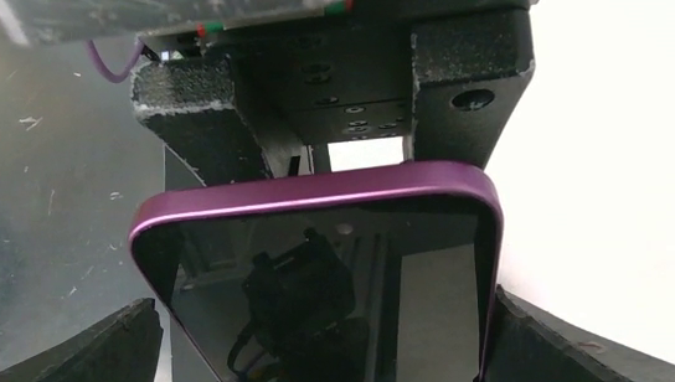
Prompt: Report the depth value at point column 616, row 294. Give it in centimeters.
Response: 33.9 centimeters.

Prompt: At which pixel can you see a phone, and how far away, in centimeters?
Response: column 353, row 306, 11.8 centimeters

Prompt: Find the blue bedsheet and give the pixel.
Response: Blue bedsheet not found.

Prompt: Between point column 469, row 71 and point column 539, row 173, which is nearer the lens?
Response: Point column 469, row 71.

